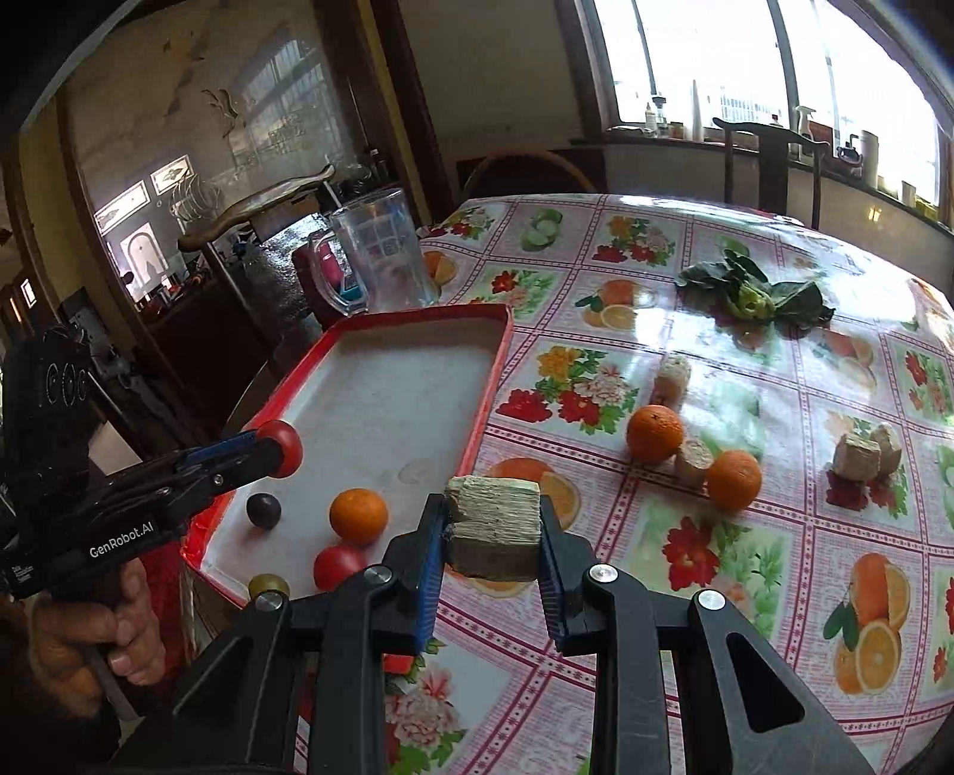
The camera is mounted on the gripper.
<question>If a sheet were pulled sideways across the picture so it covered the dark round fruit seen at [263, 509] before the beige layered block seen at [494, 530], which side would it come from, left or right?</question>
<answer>Left.</answer>
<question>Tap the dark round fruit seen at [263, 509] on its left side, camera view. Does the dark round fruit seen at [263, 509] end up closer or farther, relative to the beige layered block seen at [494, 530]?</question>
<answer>Closer.</answer>
